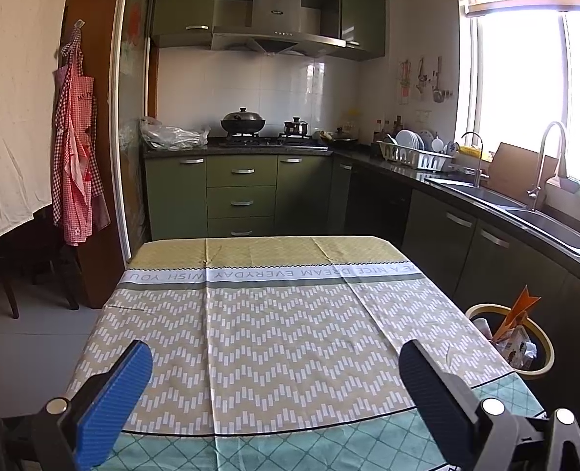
**What depth does the camera see the spot at pixel (95, 293) at in cm? Digits only.**
140.4

**Need depth of the spot at pixel (259, 103) from the camera. Give it in cm. Digits only.**
228.2

**Next: the spot at pixel (124, 317) or the spot at pixel (200, 274), which is closer to the camera?**
spot at pixel (124, 317)

**Distance of the spot at pixel (405, 338) from the lens in cm? Digits only.**
38.9

